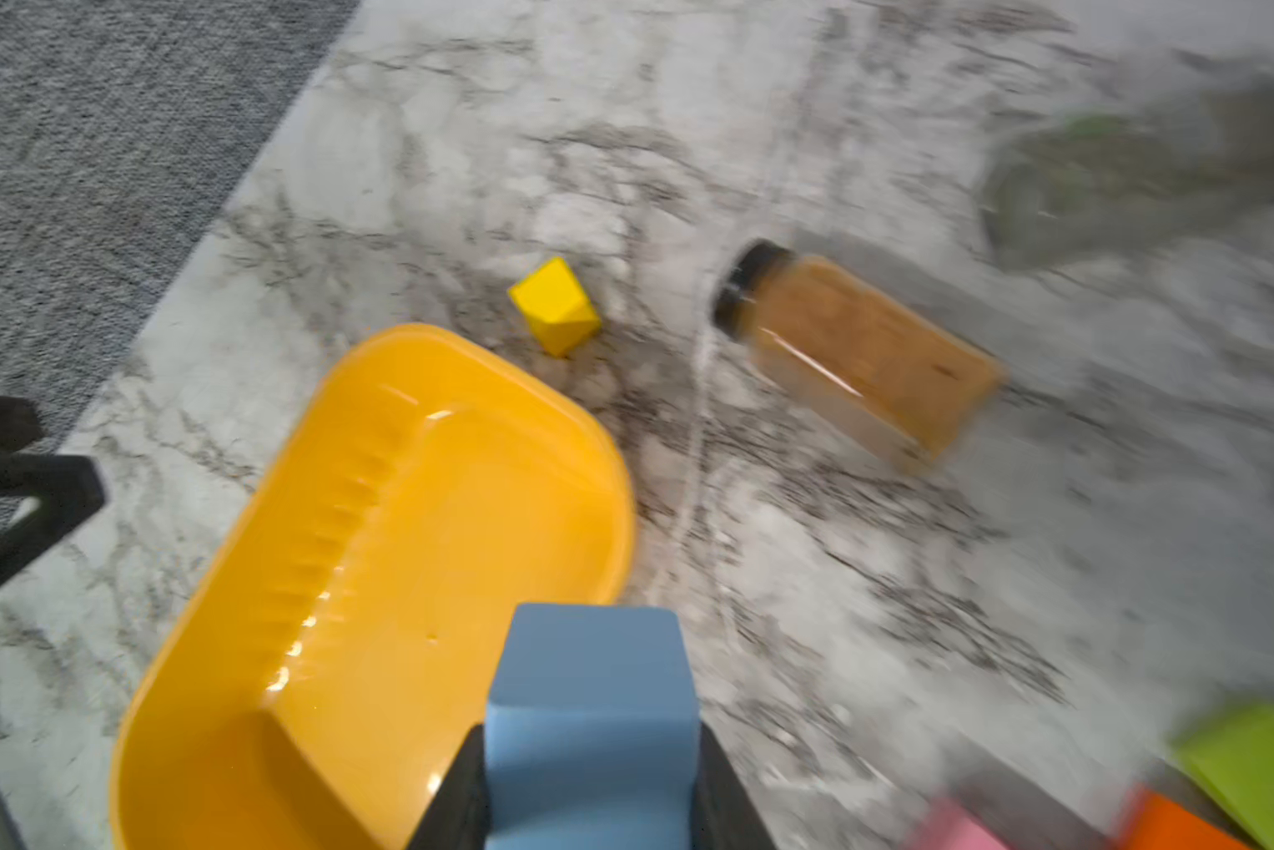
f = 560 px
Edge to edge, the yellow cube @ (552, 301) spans 3.2 cm.
